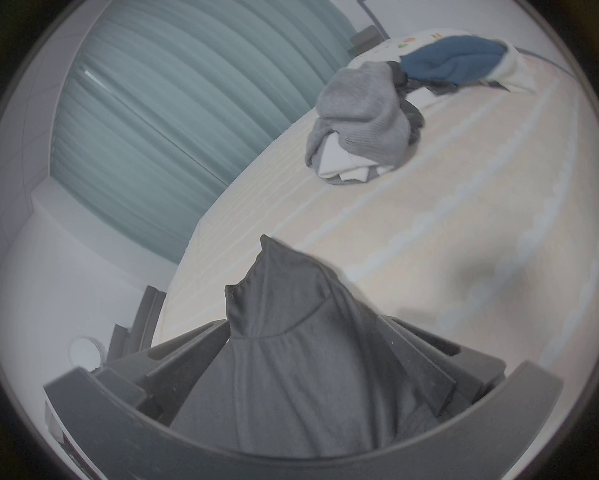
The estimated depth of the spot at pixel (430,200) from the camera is 133 millimeters.
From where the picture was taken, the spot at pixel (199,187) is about 1366 millimeters away.
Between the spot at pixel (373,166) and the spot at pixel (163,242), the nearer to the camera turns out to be the spot at pixel (373,166).
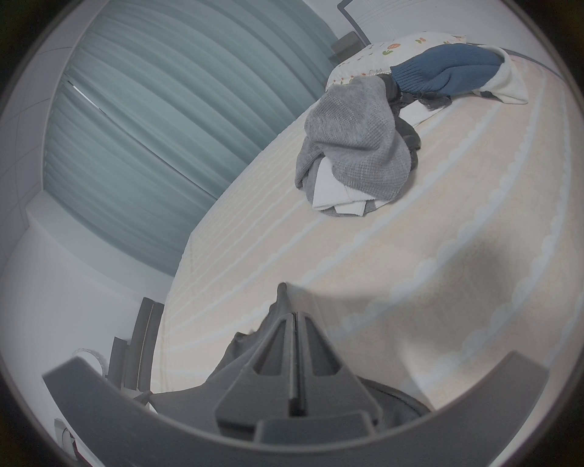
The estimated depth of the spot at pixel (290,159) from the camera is 483 millimeters.
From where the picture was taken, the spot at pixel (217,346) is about 256 millimeters away.
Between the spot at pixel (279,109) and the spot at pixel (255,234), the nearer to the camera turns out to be the spot at pixel (255,234).
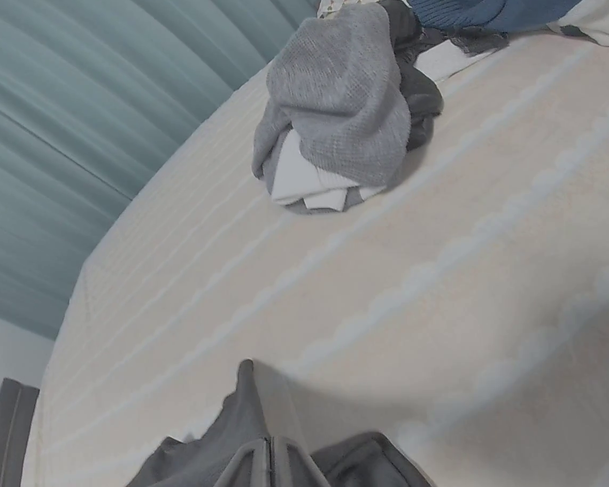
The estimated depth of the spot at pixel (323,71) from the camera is 245 millimeters.
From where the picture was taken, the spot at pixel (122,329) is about 406 millimeters away.
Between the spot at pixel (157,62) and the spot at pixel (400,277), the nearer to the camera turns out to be the spot at pixel (400,277).
